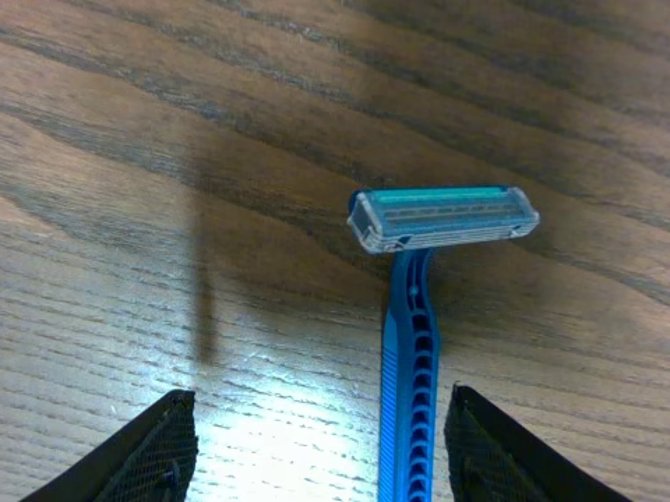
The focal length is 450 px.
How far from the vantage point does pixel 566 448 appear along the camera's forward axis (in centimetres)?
11.8

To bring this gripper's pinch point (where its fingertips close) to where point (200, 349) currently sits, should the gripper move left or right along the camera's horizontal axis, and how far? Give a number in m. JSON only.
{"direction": "left", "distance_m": 0.026}

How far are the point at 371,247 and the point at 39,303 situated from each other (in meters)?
0.081

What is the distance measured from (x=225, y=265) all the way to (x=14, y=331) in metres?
0.054

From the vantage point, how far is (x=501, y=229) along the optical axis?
93 mm

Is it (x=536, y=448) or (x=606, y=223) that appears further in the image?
(x=606, y=223)

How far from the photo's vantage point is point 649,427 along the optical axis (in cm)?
11.8

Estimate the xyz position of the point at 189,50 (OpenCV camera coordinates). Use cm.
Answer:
(-3.2, -4.3, 9.6)

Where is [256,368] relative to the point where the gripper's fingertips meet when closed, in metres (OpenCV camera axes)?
(-0.013, -0.005, 0.014)

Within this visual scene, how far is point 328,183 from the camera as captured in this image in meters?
0.103

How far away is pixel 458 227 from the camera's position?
3.42 inches

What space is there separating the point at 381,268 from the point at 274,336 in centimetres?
3.0

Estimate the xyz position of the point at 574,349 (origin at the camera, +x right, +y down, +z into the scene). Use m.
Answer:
(0.058, 0.024, 0.113)

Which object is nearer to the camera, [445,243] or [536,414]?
[445,243]

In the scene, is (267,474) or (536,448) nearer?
(536,448)

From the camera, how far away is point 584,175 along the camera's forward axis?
4.17 inches

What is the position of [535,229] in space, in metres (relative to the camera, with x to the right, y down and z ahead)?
(0.046, -0.005, 0.107)

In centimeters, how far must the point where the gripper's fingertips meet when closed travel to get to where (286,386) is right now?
1.6

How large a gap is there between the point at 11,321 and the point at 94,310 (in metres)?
0.020

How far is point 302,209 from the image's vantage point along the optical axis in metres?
0.103

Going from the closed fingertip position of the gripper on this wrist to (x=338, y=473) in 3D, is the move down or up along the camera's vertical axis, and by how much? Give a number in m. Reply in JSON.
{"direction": "down", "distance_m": 0.023}

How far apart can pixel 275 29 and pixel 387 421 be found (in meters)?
0.092

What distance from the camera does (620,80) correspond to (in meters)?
0.103

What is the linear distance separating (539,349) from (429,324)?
0.032 m

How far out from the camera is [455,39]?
0.325 feet
